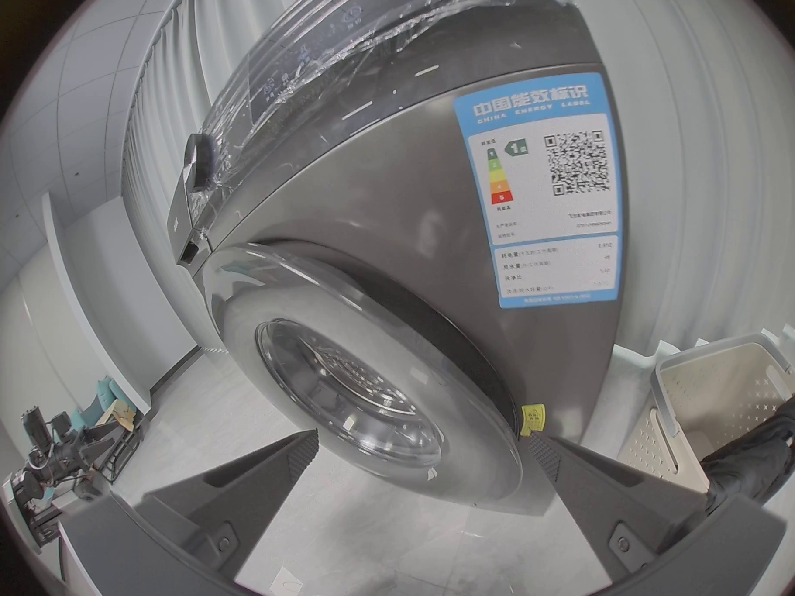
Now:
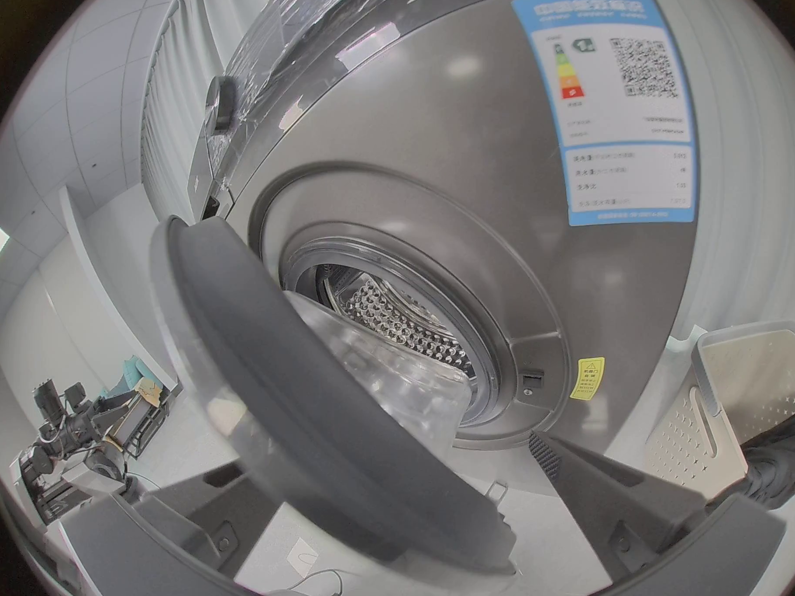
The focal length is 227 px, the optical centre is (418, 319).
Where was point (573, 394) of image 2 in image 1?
[522, 432]
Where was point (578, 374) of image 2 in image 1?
[523, 417]
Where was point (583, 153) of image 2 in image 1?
[509, 251]
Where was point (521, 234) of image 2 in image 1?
[459, 313]
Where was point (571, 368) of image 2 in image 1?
[516, 413]
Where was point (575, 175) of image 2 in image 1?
[503, 269]
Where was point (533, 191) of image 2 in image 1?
[467, 280]
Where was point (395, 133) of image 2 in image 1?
[349, 223]
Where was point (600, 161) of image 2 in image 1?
[527, 255]
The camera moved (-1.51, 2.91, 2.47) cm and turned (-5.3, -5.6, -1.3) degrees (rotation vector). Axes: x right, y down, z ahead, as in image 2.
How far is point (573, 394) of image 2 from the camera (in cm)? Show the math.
In image 1: (522, 432)
Lens distortion: too large to triangulate
Depth by eye ~ 16.3 cm
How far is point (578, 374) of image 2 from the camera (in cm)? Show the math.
In image 1: (523, 417)
Lens distortion: too large to triangulate
Depth by eye ~ 14.8 cm
